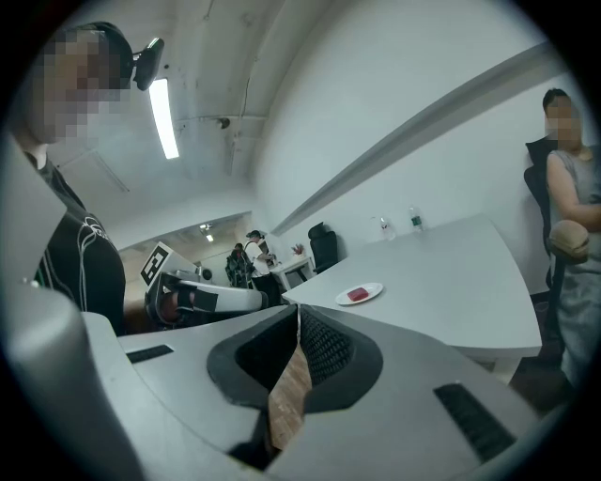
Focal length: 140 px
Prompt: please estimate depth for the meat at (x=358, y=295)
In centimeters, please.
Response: approx. 44.8 cm

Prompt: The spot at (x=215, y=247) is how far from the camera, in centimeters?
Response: approx. 496.7 cm

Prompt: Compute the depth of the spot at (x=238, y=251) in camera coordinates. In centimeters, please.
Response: approx. 377.2 cm

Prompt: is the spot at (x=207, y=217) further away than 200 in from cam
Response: no

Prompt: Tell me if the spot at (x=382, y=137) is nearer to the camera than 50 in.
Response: yes

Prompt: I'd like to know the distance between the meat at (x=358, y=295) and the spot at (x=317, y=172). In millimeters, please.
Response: approx. 1310 mm

